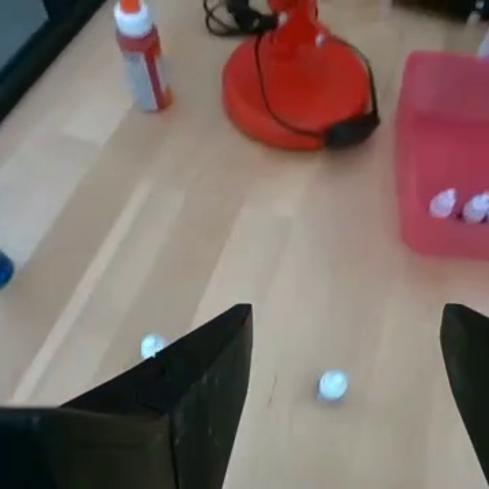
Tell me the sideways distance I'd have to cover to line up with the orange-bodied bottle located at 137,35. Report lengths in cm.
left 14.1 centimeters
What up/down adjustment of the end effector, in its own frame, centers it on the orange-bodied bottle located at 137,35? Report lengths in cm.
up 9.7 centimeters
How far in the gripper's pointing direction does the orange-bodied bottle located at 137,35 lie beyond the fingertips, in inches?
11.7 inches
